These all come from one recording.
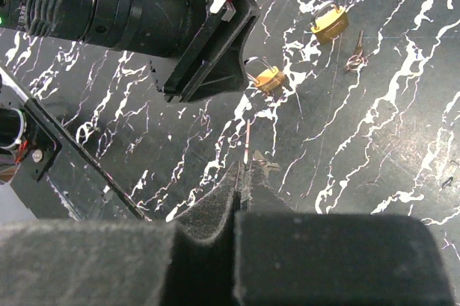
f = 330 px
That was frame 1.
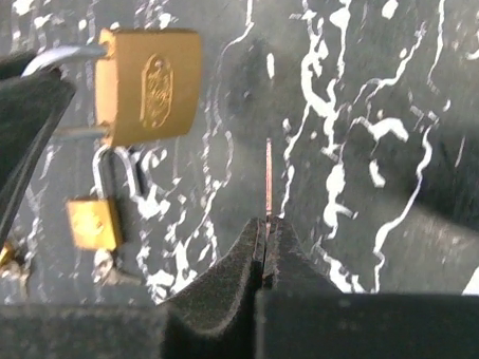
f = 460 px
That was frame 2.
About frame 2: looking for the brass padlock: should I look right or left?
Left.
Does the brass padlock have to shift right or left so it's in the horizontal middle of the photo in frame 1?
Left.
